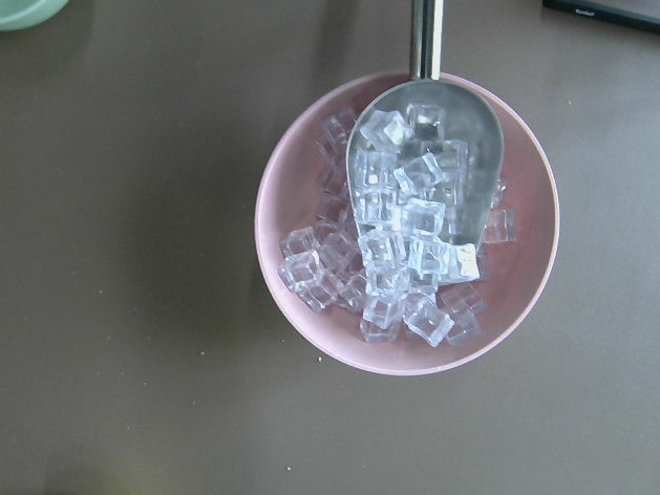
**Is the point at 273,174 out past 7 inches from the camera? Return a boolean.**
true

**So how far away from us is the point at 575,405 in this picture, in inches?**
17.0

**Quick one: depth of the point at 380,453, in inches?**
16.6

